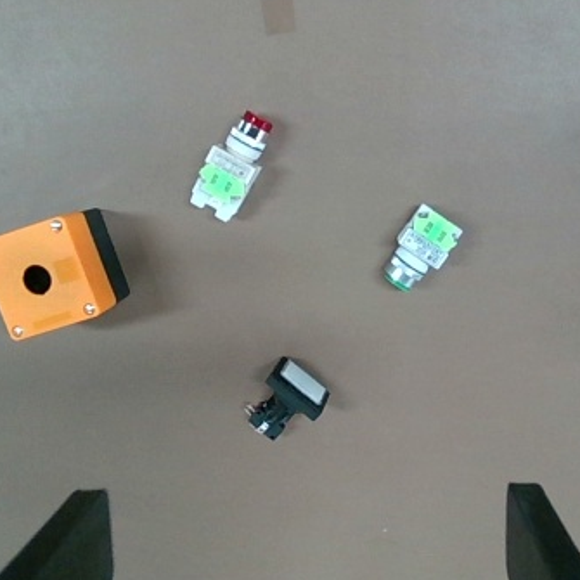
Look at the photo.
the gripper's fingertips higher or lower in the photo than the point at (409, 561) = higher
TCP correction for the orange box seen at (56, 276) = 20.6cm left, then 1.4cm up
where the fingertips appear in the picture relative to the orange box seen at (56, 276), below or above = below
